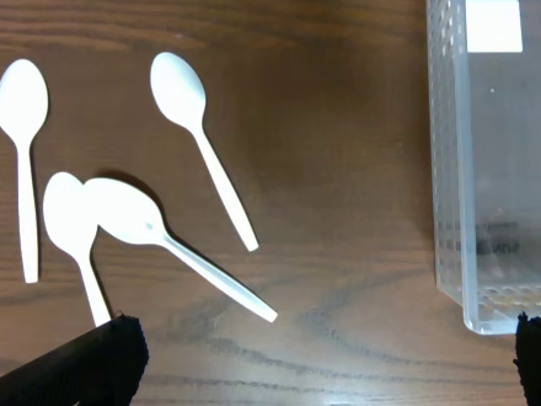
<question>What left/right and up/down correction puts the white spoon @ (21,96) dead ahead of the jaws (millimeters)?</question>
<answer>231 millimeters to the left and 9 millimeters up</answer>
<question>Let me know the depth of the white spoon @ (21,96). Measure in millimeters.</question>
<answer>299 millimeters</answer>
